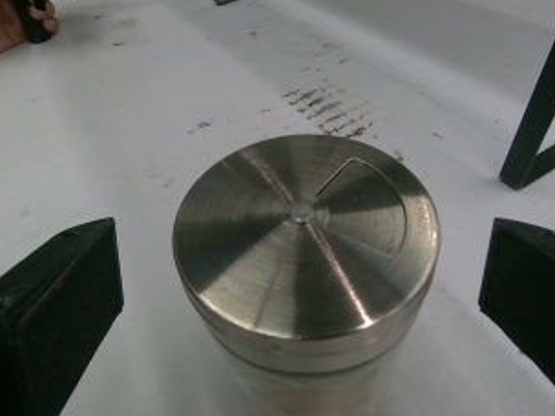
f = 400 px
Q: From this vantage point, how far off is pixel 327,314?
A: I'd estimate 61 millimetres.
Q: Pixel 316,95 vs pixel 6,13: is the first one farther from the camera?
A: No
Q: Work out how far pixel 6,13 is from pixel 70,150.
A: That's roughly 241 millimetres.
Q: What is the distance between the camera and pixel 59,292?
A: I'd say 67 millimetres.
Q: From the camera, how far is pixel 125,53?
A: It's roughly 369 millimetres from the lens.
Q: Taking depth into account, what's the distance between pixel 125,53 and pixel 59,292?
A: They're about 358 millimetres apart.
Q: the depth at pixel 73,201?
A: It's about 233 millimetres away.
